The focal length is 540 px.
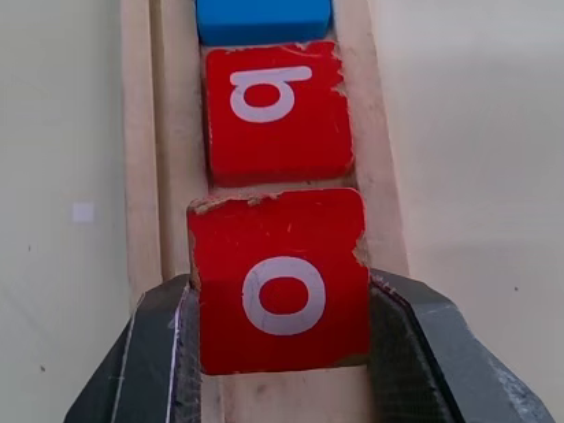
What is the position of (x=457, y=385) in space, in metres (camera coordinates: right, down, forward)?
(0.021, 0.021, 0.064)

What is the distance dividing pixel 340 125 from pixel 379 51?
1.14 inches

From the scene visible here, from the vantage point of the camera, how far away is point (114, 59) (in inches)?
5.10

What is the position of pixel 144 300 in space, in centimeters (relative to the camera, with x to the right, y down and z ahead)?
(-2.3, 1.5, 8.7)

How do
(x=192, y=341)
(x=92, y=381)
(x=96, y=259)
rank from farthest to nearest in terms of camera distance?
(x=96, y=259)
(x=192, y=341)
(x=92, y=381)

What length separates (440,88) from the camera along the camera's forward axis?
13.0 cm

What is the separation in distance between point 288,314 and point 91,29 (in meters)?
0.09

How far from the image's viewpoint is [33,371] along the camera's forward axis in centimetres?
10.7

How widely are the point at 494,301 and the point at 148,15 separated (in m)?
0.10

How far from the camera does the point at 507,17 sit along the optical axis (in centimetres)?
13.6

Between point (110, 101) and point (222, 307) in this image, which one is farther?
point (110, 101)

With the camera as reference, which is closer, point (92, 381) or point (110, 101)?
point (92, 381)

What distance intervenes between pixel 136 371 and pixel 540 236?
93 millimetres

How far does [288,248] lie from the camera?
94 millimetres

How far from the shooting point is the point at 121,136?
0.406 ft

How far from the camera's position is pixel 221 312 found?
3.59 inches

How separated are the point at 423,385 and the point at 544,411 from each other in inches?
0.52

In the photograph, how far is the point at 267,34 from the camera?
12.5cm

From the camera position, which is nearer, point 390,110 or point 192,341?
point 192,341

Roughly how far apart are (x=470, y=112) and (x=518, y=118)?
0.035ft

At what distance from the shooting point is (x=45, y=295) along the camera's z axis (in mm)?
112

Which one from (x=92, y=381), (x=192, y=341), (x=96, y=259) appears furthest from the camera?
(x=96, y=259)

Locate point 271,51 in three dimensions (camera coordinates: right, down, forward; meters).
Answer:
(-0.002, -0.034, 0.119)
